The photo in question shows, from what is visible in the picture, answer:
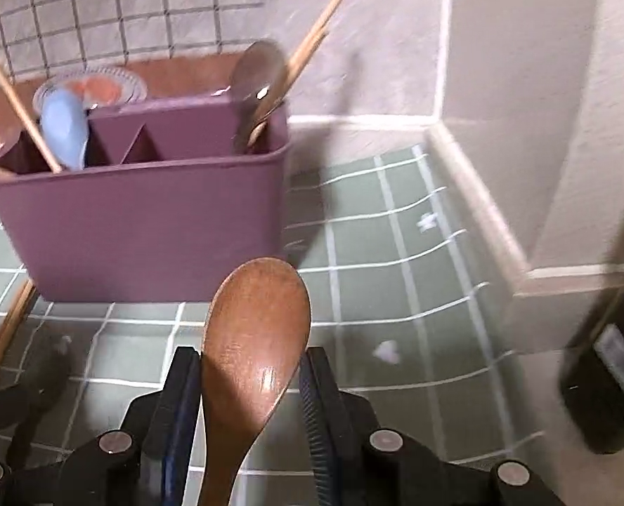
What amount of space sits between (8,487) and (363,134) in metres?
0.356

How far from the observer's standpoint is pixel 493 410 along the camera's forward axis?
0.672ft

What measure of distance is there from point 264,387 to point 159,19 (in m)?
0.311

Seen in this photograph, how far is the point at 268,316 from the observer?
12.4cm

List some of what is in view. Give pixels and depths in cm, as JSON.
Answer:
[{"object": "smooth wooden spoon", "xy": [247, 368], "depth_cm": 11.6}]

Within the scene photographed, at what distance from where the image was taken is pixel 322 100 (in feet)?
1.166

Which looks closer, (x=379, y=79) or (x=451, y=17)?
(x=451, y=17)

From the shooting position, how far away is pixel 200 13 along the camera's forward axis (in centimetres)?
29.9

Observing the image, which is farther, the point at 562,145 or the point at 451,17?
the point at 451,17

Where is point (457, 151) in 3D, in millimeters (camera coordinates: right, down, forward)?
(117, -79, 324)

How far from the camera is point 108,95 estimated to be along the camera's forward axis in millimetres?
336

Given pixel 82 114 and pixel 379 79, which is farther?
pixel 379 79

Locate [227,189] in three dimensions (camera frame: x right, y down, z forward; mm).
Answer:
(-43, -33, 218)

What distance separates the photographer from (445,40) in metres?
0.319

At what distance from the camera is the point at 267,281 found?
13.1cm

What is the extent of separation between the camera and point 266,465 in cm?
19.3

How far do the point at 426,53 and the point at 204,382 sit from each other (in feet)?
1.058

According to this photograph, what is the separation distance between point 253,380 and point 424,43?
31.6 cm
